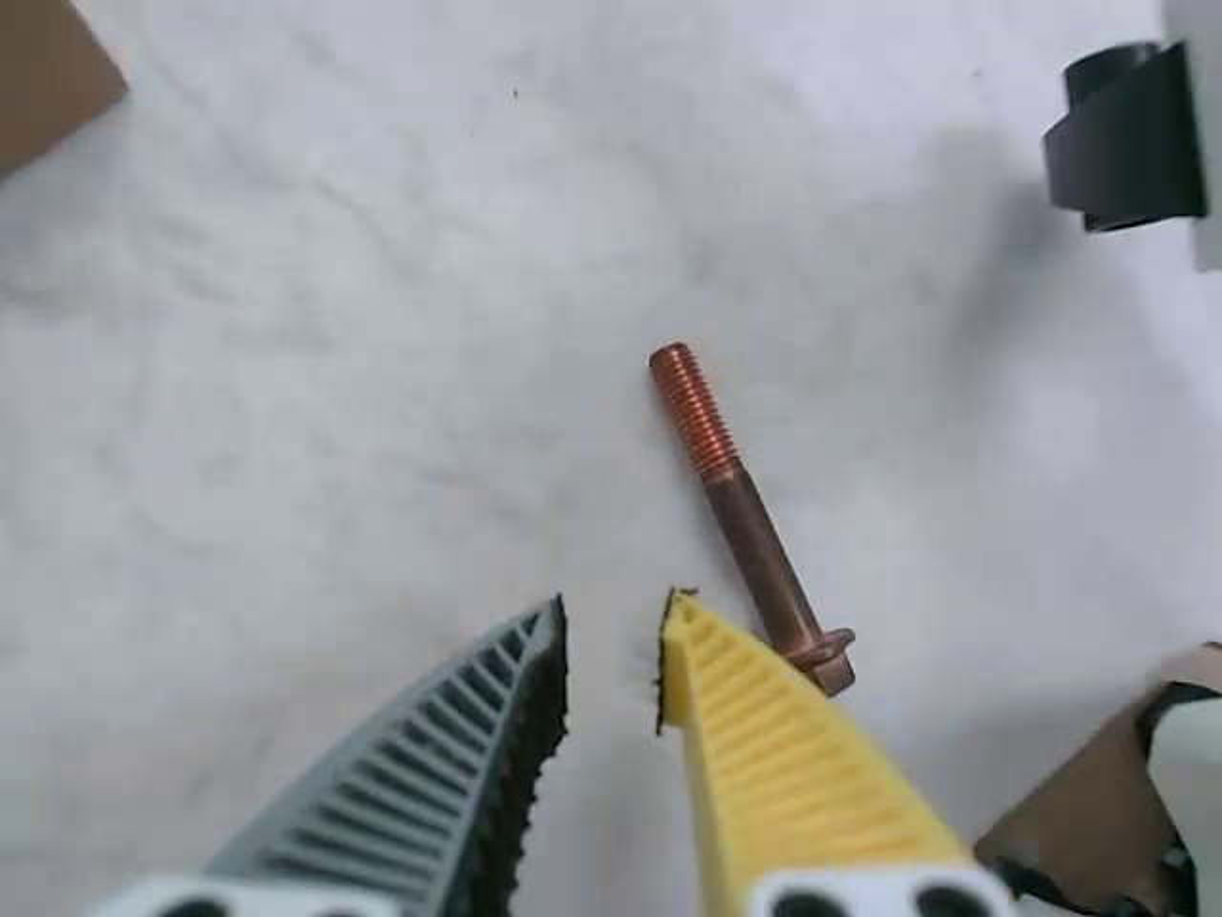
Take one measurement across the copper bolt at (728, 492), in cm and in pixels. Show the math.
Actual span ≈ 8.3 cm
Opposite edges: (651, 357), (842, 690)
Apparent span = √((842 - 651)² + (690 - 357)²) = 384 px
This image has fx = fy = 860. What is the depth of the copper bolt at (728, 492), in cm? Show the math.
Depth = focal length · actual span / apparent span = 860 · 8.3 / 384 = 18.6 cm
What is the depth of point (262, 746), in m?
0.166
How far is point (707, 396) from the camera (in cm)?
18.7
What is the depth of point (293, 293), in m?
0.182
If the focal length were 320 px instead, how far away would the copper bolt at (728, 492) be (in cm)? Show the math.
Depth = focal length · actual span / apparent span = 320 · 8.3 / 384 = 6.9 cm
